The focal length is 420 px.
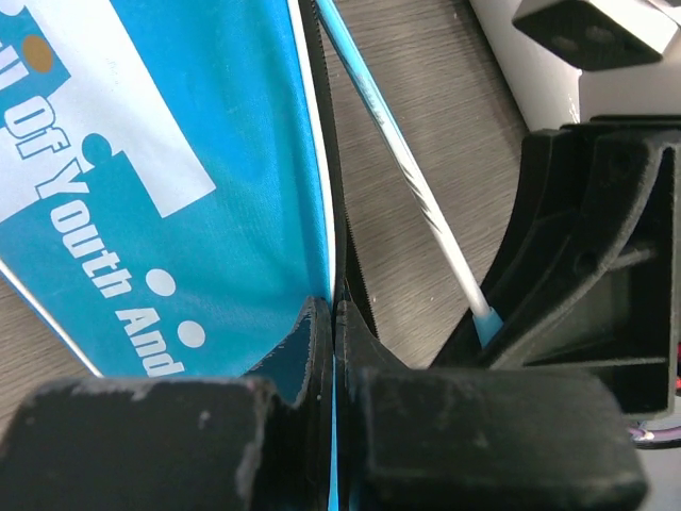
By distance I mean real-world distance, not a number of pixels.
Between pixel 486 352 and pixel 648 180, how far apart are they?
0.077m

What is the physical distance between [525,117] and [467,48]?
7.1 cm

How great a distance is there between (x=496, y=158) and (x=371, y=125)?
117 mm

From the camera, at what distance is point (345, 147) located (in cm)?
26.0

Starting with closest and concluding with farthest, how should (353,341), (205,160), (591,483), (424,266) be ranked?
(591,483)
(353,341)
(205,160)
(424,266)

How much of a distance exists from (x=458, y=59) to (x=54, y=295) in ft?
0.952

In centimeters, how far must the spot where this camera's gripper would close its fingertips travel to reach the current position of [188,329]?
6.3

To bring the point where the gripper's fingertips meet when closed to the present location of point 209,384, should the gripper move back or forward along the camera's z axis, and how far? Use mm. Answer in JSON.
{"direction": "back", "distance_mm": 115}

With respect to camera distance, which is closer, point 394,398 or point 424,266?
point 394,398

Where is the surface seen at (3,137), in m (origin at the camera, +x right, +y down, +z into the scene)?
(-0.131, -0.047, 0.160)

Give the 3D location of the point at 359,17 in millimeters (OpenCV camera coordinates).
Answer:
(11, -151, 260)

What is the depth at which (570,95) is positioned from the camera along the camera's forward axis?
291 mm

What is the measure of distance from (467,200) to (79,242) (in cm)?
25.0

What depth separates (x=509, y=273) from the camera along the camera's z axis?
0.552 ft

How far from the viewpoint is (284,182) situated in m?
0.148

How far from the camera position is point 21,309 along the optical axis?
185mm

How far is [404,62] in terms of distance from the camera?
279mm

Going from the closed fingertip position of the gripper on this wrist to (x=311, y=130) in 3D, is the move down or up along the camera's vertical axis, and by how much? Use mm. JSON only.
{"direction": "up", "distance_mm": 61}

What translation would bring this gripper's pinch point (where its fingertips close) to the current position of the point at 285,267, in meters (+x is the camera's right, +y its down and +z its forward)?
(-0.017, -0.015, 0.005)

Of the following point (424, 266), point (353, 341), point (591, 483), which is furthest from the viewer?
point (424, 266)

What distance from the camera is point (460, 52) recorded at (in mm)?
302

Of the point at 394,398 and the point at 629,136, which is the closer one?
the point at 394,398

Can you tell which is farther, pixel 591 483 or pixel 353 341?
pixel 353 341

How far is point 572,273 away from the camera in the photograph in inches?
5.49

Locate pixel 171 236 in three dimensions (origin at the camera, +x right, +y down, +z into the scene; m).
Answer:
(-0.066, -0.008, 0.162)

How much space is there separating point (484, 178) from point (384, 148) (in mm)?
94

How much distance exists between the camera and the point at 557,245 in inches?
6.45
